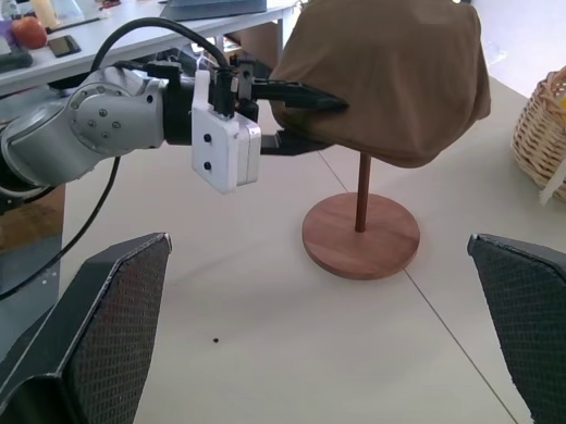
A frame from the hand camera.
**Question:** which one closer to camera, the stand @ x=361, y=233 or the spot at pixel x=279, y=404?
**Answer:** spot at pixel x=279, y=404

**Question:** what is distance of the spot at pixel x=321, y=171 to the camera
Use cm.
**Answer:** 62.0

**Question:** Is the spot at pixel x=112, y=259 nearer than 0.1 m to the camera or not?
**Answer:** yes

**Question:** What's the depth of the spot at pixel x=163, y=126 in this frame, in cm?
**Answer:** 31.4

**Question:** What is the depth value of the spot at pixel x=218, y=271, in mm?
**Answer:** 487

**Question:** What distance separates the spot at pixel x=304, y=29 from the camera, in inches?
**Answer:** 14.9

